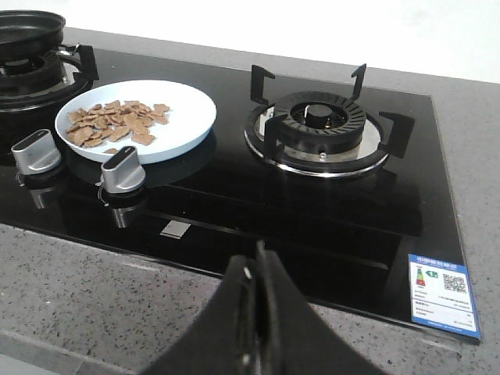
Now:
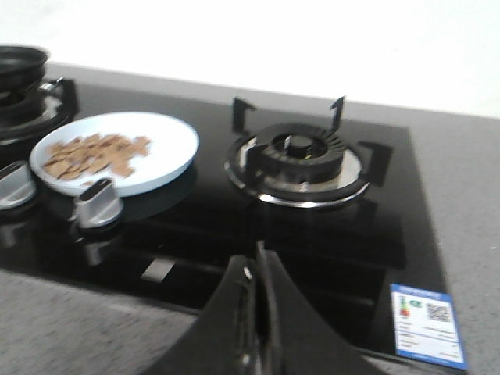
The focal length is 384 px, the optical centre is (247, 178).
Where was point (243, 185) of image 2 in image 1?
[262, 154]
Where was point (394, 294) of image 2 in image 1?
[412, 264]
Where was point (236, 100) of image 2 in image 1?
[254, 67]
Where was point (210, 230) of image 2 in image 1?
[231, 197]
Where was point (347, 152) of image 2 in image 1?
[367, 122]
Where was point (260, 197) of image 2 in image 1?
[279, 166]
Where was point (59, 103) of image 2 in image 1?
[78, 69]
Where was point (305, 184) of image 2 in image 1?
[323, 154]
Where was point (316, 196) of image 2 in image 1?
[335, 166]
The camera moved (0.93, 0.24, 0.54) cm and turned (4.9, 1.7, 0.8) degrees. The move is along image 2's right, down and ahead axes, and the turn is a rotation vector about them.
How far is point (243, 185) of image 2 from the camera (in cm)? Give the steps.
In image 1: (262, 154)
Lens distortion: small
Corrected for the turn = (262, 154) rotated by (-4.9, -1.7, -0.8) degrees = (250, 187)
Disparity in x = 250 - 243 = 7 px, too small to triangulate
Depth by eye ~ 42.8 cm
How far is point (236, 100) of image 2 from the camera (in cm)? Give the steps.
In image 1: (254, 67)
Lens distortion: small
Corrected for the turn = (254, 67) rotated by (-4.9, -1.7, -0.8) degrees = (241, 102)
Disparity in x = 241 - 236 = 5 px, too small to triangulate
Depth by eye ~ 50.3 cm
